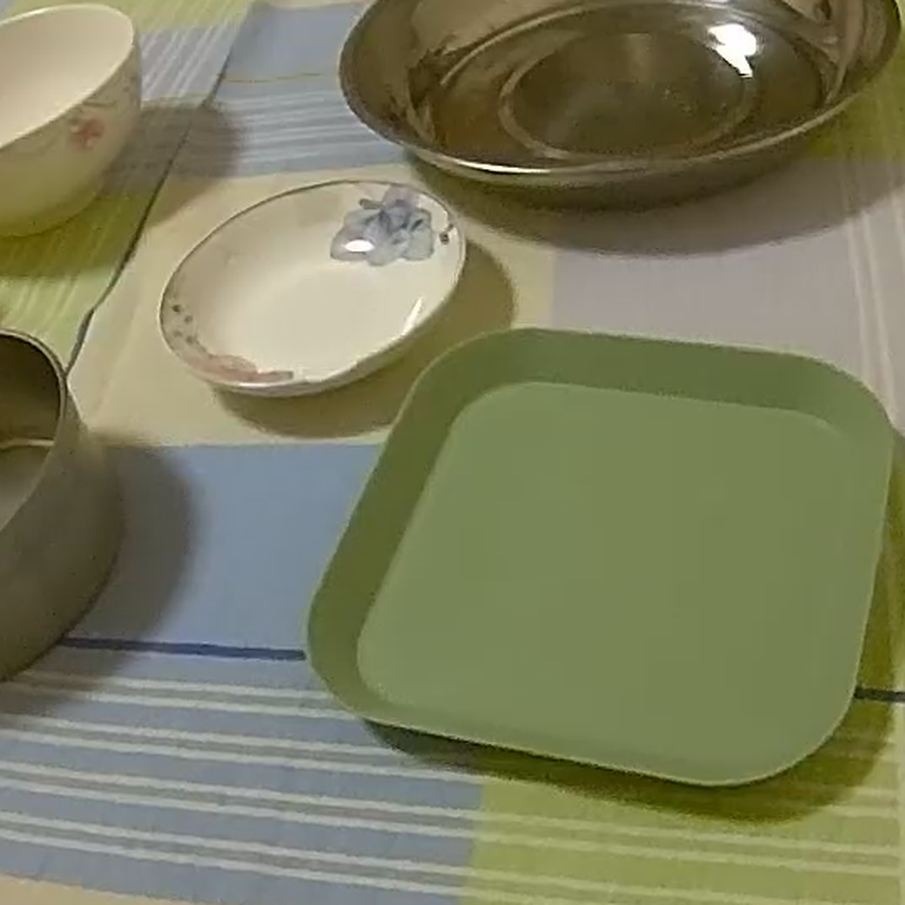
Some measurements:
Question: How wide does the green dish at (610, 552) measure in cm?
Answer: 14.2 cm

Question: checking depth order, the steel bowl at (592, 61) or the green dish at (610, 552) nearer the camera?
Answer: The green dish is nearer.

